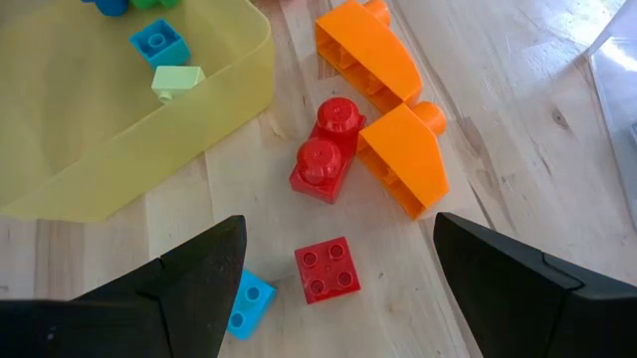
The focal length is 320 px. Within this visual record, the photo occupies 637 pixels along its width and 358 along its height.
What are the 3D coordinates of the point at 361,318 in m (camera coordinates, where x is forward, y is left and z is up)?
(0.194, -0.027, -0.085)

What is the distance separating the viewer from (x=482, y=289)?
8.2 centimetres

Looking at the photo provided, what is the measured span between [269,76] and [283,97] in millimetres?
31

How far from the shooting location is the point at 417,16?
0.281m

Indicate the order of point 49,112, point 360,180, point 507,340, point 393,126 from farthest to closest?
point 49,112
point 360,180
point 393,126
point 507,340

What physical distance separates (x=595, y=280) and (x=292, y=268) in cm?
16.5

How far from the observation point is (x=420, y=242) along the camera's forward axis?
20.9 centimetres

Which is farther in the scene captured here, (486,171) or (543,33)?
(543,33)

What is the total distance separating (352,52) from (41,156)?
249 mm

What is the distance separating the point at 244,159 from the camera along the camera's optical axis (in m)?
0.238

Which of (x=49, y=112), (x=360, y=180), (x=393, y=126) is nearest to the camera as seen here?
(x=393, y=126)

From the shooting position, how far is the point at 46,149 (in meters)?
0.249

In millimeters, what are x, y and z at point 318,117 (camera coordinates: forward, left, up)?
(211, -1, 39)

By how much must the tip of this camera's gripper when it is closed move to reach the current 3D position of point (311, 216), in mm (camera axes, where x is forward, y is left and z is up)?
(110, 14, -8)

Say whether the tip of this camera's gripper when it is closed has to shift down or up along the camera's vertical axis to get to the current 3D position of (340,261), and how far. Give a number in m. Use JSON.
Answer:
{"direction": "down", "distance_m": 0.030}

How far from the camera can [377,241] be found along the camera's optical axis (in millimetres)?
211

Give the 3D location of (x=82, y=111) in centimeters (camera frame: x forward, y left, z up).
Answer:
(26.1, 19.0, 5.3)

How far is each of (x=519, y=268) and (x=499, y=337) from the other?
0.020 m

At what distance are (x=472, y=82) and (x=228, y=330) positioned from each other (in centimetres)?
24.4

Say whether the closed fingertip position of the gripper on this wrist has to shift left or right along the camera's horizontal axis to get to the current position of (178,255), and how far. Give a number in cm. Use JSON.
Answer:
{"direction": "left", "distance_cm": 4.3}

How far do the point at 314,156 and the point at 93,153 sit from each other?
124 mm

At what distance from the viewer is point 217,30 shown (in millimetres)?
287

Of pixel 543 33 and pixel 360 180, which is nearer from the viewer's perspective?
pixel 360 180

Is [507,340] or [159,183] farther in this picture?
[159,183]

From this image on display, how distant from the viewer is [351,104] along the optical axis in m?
0.207

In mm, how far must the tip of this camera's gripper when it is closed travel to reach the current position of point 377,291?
107

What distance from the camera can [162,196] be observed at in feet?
0.755
